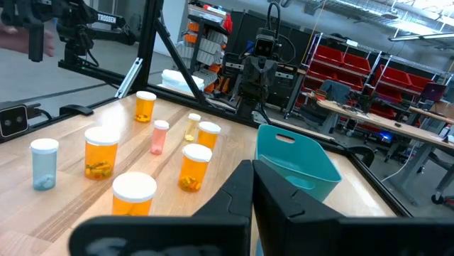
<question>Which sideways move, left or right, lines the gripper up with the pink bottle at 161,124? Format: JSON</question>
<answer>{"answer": "left"}</answer>
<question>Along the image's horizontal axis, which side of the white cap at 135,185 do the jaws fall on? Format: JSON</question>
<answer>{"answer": "right"}</answer>
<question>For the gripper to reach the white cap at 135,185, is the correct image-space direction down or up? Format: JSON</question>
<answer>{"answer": "down"}</answer>
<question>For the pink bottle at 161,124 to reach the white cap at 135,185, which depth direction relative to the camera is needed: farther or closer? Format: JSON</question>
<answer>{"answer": "closer"}</answer>
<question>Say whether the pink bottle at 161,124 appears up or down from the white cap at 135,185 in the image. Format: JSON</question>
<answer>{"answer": "up"}</answer>
